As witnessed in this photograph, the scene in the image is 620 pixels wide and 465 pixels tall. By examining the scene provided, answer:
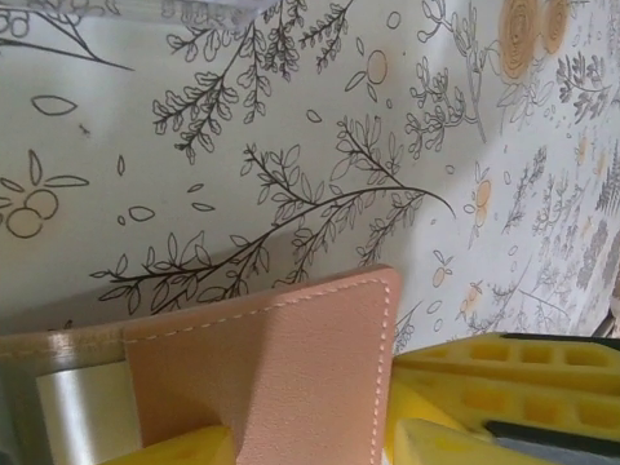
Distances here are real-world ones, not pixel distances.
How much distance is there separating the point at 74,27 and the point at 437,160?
0.411 ft

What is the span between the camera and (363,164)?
143 millimetres

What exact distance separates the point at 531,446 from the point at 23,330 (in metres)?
0.095

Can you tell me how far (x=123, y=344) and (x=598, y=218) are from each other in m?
0.401

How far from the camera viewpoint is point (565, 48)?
0.248 m

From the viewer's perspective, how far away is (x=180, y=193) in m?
0.099

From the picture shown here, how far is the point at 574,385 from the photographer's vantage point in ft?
0.400

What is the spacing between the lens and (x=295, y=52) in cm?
11.5

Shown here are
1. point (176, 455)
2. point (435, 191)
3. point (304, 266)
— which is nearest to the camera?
point (176, 455)

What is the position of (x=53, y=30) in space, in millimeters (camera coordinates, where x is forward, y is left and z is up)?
(77, 39, 30)

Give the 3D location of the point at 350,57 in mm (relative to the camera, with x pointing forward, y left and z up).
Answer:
(130, -10, 44)

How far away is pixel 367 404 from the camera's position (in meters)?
0.113

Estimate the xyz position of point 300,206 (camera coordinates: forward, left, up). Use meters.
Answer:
(0.127, 0.002, 0.006)

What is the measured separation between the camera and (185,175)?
9.9 cm

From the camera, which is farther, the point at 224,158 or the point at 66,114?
the point at 224,158

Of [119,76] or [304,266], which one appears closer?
[119,76]

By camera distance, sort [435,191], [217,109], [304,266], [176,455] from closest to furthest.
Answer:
[176,455], [217,109], [304,266], [435,191]

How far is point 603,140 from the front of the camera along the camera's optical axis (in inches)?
13.49

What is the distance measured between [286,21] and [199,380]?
7.7cm

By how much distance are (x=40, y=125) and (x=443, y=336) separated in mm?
177

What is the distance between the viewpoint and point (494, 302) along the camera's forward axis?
0.251 m

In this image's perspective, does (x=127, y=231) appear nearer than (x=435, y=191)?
Yes

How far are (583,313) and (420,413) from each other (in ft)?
1.234
